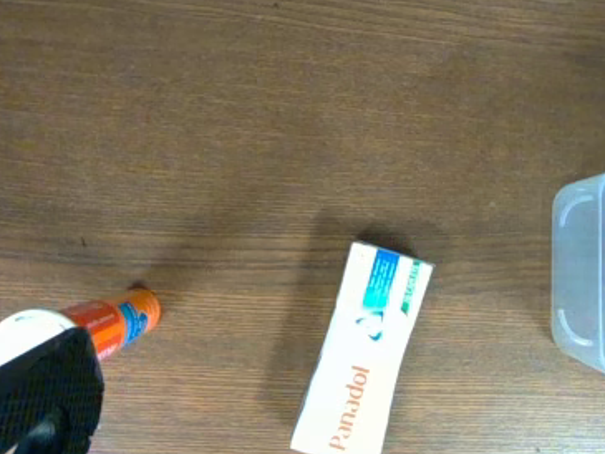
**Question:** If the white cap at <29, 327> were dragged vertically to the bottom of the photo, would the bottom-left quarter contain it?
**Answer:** yes

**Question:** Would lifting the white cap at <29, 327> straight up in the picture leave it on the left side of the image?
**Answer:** yes

